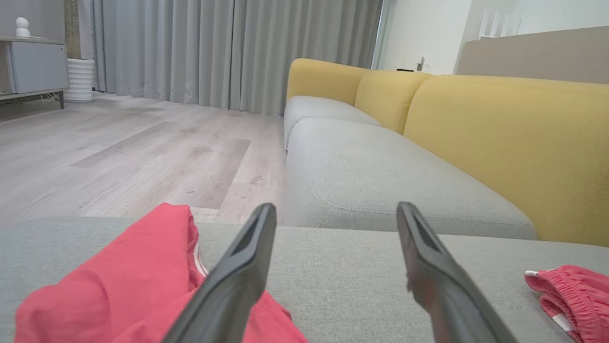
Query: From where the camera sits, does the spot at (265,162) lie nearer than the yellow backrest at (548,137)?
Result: no
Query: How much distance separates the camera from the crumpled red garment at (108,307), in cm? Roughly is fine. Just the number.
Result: 20
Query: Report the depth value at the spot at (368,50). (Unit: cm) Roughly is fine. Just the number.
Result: 349
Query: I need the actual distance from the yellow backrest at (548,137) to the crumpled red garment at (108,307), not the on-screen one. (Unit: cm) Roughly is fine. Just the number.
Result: 93
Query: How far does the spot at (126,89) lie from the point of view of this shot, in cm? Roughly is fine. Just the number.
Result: 345
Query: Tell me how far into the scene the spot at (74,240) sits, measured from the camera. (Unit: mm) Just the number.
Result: 345
